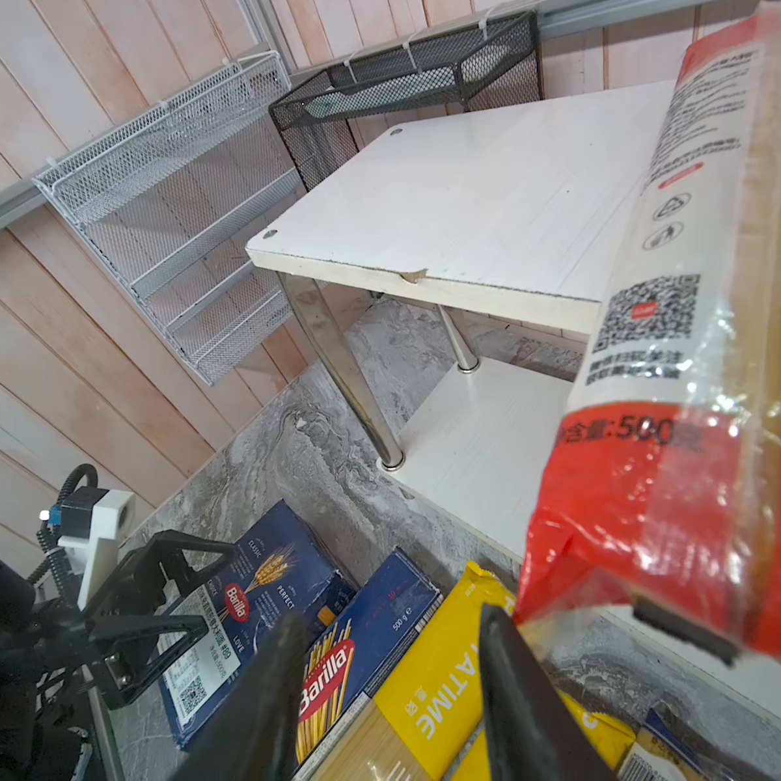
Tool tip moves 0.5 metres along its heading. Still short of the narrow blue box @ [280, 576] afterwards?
nope
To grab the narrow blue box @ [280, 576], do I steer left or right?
left
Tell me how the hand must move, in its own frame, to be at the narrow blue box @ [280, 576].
left by 0.108 metres, down by 0.294 metres, forward by 0.268 metres
